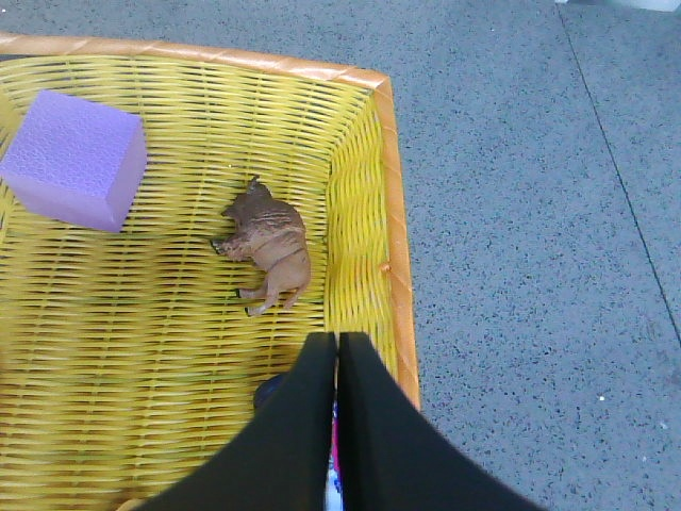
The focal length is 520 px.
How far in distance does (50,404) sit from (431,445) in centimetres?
30.5

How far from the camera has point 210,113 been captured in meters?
0.387

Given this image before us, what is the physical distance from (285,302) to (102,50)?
0.206 m

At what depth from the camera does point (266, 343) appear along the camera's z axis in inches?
13.52

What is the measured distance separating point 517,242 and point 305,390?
36.2cm

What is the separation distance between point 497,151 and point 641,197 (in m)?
0.131

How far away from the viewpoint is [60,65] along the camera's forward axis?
1.140 ft

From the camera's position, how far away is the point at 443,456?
69 millimetres

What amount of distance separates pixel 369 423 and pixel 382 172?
0.286m

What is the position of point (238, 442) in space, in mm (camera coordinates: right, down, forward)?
(-13, 27, 71)

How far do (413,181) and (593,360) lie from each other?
188 millimetres

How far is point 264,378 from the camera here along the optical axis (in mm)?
334

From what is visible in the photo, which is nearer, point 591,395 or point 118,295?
point 118,295

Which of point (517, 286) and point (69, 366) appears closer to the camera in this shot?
point (69, 366)

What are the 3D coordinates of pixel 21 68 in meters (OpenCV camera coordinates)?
(-0.204, -0.113, 0.343)

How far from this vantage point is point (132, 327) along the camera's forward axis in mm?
334

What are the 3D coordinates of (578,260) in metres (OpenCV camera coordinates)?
(0.191, 0.014, 0.418)

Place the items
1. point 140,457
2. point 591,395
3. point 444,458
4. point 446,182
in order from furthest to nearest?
point 446,182 → point 591,395 → point 140,457 → point 444,458

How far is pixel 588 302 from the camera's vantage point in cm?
40.3

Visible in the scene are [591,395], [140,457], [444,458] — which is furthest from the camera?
[591,395]

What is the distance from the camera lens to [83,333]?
32.8 centimetres

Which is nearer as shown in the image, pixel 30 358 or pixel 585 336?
pixel 30 358

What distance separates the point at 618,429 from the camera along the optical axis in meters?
0.365
